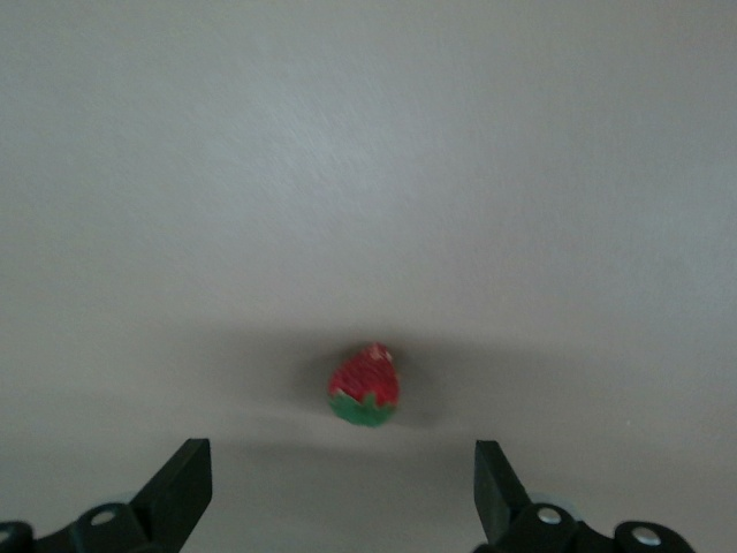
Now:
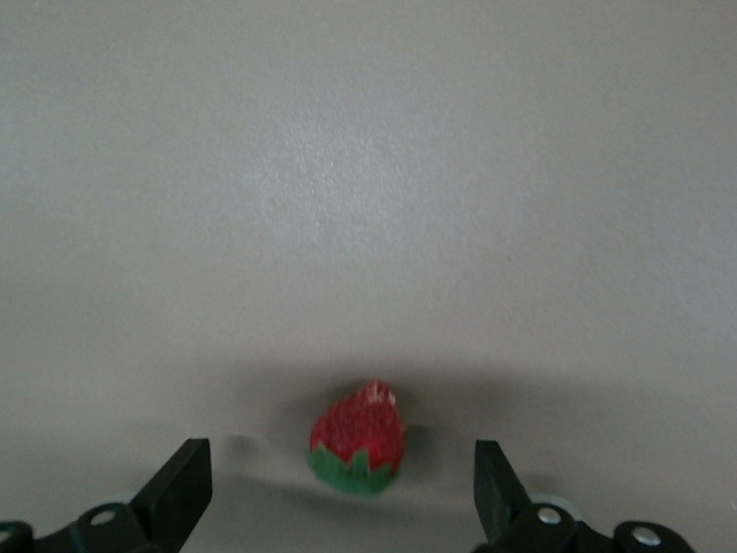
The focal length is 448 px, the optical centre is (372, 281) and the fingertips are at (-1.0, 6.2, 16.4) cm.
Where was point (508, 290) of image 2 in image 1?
[475, 273]
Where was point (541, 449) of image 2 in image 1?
[501, 397]
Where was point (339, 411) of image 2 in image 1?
[350, 366]
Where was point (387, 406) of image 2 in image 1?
[386, 361]
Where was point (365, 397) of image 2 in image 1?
[369, 355]
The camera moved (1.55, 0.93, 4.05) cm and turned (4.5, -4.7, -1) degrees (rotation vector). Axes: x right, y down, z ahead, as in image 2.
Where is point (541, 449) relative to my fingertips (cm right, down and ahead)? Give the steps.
In image 1: (501, 397)
Lens distortion: small, but the parallax is too slight for a reliable depth
Depth ≈ 15.9 cm
Right of the camera = (x − centre x) × depth / focal length = (541 − 372) × 15.9 / 448 = 6.0 cm
Down from the camera = (y − centre y) × depth / focal length = (449 − 281) × 15.9 / 448 = 6.0 cm
Offset = (right, down, depth) − fingertips = (6.0, 6.0, 15.9) − (-1.0, 6.2, 16.4) = (7.0, -0.2, -0.5) cm
Would closing now pinch that exact spot? no
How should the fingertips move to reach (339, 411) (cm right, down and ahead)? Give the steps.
In image 1: (350, 366)
Lens distortion: small
With the camera's turn undone = (350, 366) rotated by (-4.5, 4.7, 1) degrees = (385, 403)
Shift in x = 385 − 339 = 46 px
Pixels from centre = 385 − 372 = 13 px
Depth = (focal length × move right − pixels from centre × move ahead) / shift = (448 × 1.55 − 13 × 4.05) / 46 = (694.4 − 52.65) / 46 = 641.75 / 46 = 14.0 cm
Right of the camera = (x − centre x) × depth / focal length = (339 − 372) × 14.0 / 448 = -1.0 cm
Down from the camera = (y − centre y) × depth / focal length = (411 − 281) × 14.0 / 448 = 4.1 cm
Offset = (right, down, depth) − fingertips = (-1.0, 4.1, 14.0) − (-1.0, 6.2, 16.4) = (0.0, -2.1, -2.4) cm
Would closing now pinch that exact spot? no
